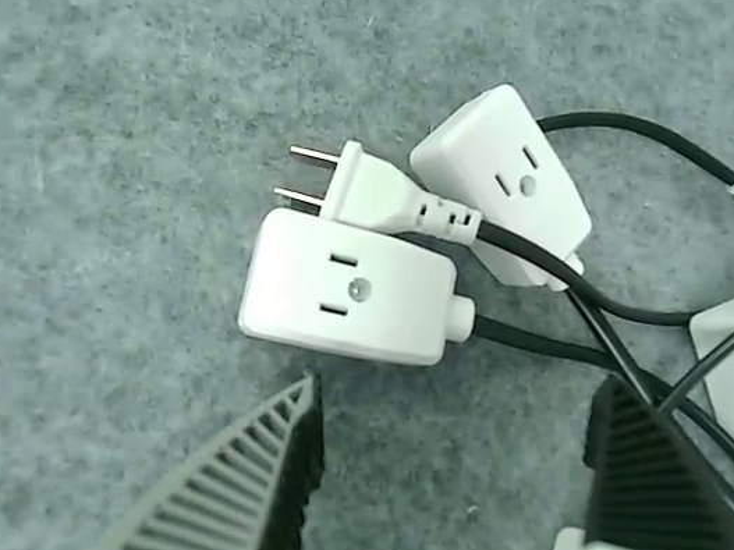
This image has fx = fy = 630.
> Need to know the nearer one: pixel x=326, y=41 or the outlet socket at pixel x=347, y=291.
Going with the outlet socket at pixel x=347, y=291.
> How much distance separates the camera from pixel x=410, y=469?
163 millimeters or so.
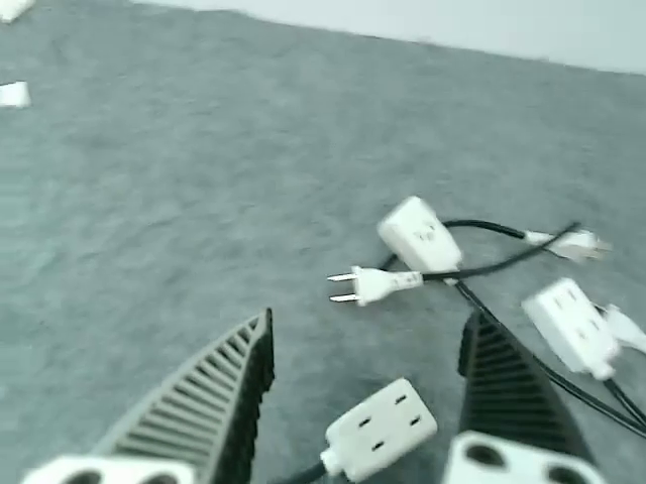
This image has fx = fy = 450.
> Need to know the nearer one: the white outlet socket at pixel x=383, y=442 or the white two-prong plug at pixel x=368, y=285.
Going with the white outlet socket.
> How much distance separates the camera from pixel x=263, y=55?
407 millimeters or so.
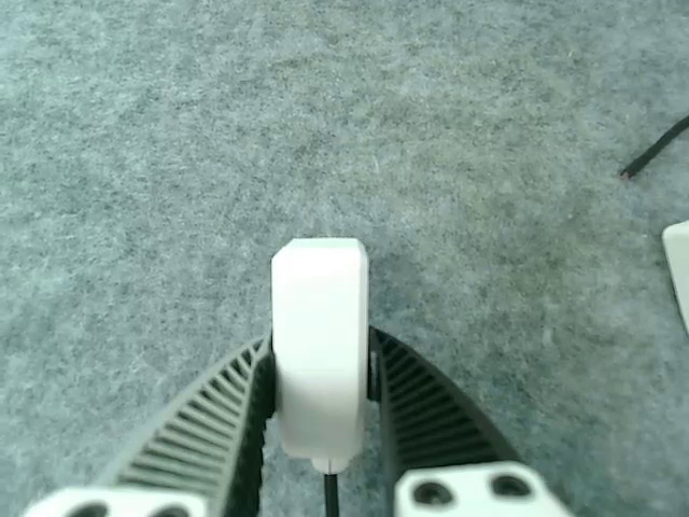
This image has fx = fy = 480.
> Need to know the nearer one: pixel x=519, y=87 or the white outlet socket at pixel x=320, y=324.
Going with the white outlet socket at pixel x=320, y=324.
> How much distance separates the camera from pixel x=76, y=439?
156 millimeters or so.
